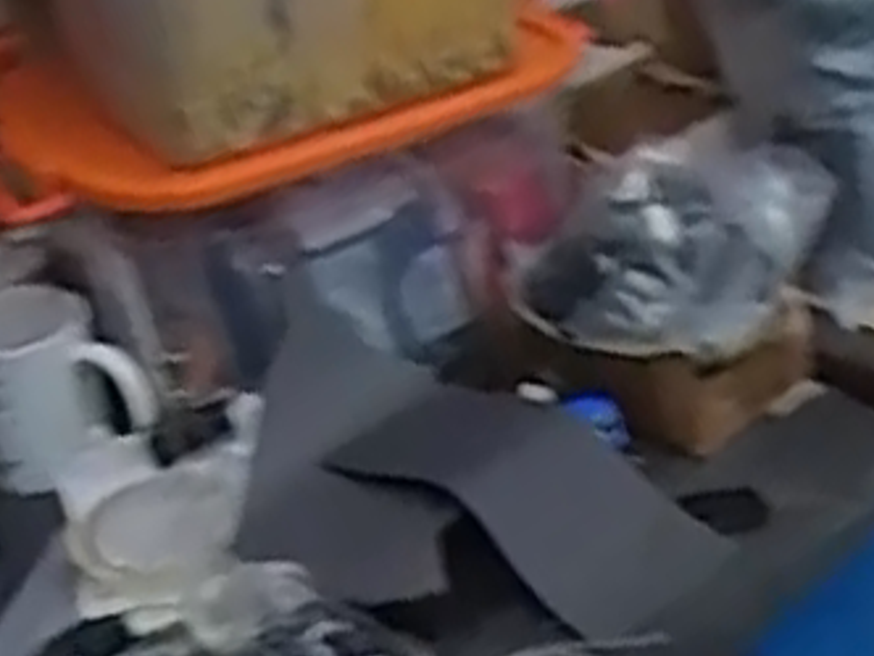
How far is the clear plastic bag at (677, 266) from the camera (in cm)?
96.1
